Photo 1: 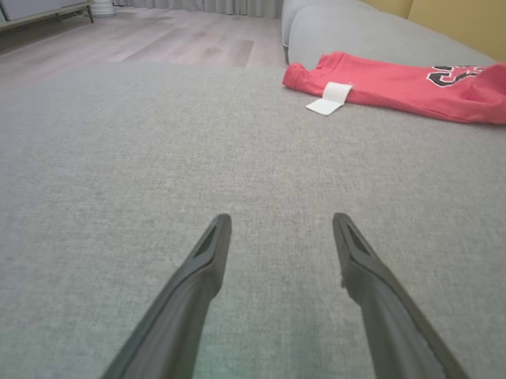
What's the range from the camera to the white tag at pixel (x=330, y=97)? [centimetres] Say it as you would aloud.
Twenty-six centimetres

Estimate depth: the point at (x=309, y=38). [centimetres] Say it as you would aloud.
Eighty-six centimetres

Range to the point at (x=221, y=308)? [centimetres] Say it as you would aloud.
Twelve centimetres

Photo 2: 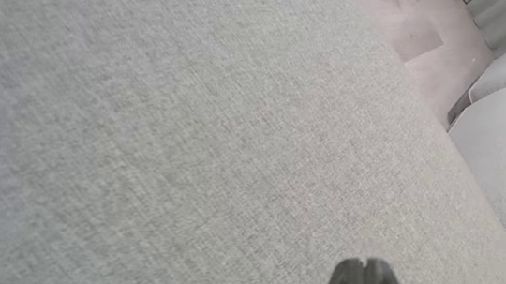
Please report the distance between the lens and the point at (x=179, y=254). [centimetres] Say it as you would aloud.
Fourteen centimetres

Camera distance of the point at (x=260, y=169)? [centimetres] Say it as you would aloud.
Eighteen centimetres

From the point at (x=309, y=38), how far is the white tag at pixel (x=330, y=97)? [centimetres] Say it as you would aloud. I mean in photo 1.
Seventy-three centimetres

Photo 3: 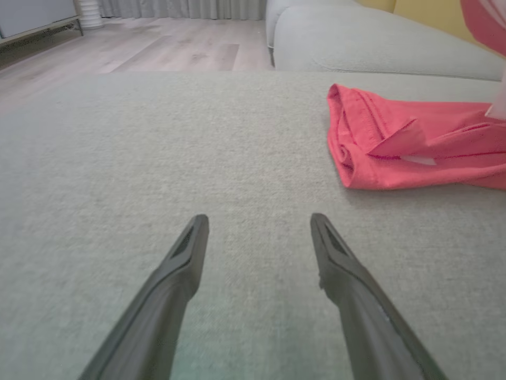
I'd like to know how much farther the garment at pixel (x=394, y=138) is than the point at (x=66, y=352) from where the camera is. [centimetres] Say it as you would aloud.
Six centimetres

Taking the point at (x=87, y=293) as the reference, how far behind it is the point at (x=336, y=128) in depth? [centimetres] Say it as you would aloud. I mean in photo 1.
Ten centimetres

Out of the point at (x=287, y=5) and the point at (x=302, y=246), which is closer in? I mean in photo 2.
The point at (x=302, y=246)

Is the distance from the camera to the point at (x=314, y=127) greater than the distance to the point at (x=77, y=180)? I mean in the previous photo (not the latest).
Yes

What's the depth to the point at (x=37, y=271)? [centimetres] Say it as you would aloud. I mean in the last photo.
Fourteen centimetres

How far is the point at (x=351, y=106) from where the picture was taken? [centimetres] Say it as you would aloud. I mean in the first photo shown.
Twenty-five centimetres

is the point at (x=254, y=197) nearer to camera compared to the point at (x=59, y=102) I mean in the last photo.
Yes

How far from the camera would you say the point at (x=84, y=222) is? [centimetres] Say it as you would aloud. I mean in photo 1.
Fifteen centimetres

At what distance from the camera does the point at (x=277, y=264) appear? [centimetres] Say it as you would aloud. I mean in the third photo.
Fourteen centimetres

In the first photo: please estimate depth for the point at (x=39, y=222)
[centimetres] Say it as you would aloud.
Fifteen centimetres

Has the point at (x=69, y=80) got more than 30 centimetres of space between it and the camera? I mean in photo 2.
No

